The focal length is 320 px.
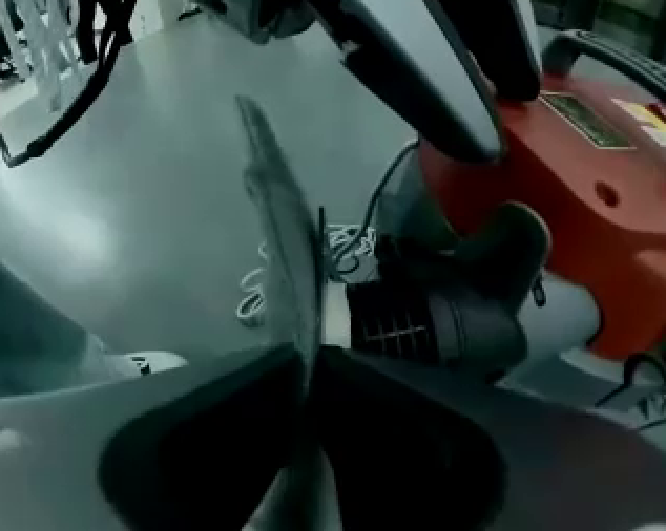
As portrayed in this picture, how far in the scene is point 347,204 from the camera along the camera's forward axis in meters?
0.737

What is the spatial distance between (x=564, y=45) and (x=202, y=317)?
0.628m

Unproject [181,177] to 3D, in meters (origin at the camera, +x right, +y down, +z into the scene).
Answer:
(-0.425, -0.234, 0.807)

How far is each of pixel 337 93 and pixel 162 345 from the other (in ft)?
3.297

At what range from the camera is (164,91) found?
1.153 meters

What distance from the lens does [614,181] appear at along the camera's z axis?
0.386 feet

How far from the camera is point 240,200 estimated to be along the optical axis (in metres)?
0.745

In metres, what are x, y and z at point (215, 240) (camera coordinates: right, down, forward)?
(-0.259, -0.050, 0.676)

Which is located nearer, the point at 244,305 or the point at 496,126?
the point at 496,126

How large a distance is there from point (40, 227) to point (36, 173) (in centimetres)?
36.1

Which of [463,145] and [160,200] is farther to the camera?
[160,200]

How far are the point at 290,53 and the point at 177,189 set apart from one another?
1.053m

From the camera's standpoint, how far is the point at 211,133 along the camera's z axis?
0.928 meters

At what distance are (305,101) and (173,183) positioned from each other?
0.566m

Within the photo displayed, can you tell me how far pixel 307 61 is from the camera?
1.269 meters

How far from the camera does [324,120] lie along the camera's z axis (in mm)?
954

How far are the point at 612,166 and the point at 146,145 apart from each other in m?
1.148

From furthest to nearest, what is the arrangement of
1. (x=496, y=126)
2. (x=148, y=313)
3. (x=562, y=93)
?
(x=148, y=313) → (x=562, y=93) → (x=496, y=126)

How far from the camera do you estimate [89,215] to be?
732 mm

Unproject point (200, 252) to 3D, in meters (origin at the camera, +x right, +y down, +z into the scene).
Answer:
(-0.285, -0.020, 0.658)

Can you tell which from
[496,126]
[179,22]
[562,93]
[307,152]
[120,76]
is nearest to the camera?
[496,126]

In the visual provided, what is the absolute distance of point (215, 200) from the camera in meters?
0.749

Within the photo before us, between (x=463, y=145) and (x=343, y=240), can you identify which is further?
(x=343, y=240)
